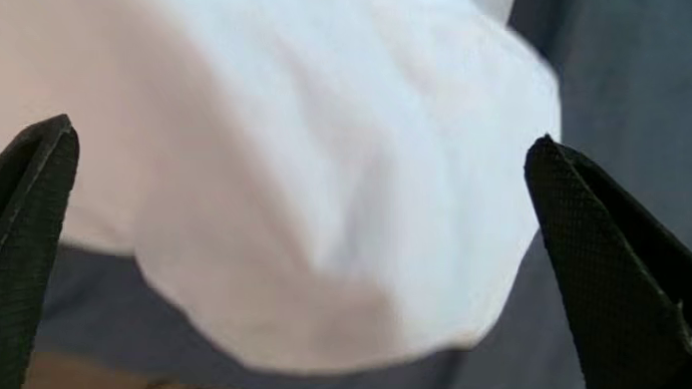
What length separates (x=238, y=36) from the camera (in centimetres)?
18.6

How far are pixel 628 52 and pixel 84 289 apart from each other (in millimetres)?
286

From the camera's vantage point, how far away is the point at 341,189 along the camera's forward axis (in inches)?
8.18

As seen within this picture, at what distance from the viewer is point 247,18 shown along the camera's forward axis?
7.41 inches

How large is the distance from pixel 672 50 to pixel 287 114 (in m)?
0.256

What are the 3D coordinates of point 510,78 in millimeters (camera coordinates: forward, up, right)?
(243, 42, 57)

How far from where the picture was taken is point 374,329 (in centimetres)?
22.8

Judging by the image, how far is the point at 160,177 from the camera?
0.217 m

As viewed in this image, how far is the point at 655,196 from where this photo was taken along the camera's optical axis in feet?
1.360

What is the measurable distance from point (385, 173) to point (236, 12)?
69 mm

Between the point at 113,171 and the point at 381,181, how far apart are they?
0.091m

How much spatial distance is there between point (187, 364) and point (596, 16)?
257 millimetres

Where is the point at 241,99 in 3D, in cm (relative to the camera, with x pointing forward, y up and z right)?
(18.6, 2.8, -3.1)

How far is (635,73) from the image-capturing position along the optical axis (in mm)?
358

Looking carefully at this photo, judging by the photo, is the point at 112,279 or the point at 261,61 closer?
the point at 261,61

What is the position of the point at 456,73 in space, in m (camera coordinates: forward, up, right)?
(0.231, 0.042, 0.037)

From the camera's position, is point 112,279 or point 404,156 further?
point 112,279

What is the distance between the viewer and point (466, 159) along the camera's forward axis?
0.234 metres

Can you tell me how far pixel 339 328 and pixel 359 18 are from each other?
0.346 feet

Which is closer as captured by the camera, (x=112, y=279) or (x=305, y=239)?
(x=305, y=239)

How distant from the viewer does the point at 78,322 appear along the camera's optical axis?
278 mm
